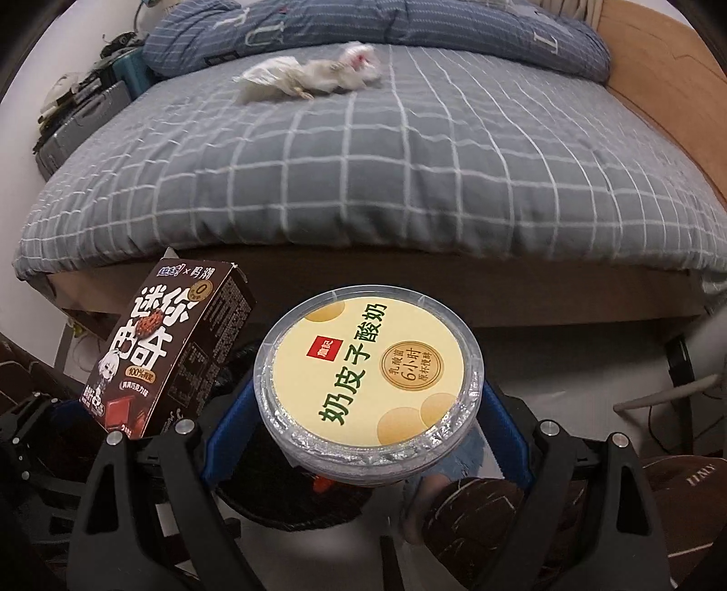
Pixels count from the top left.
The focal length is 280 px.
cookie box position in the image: (168,346)
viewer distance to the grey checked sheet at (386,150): 20.1 cm
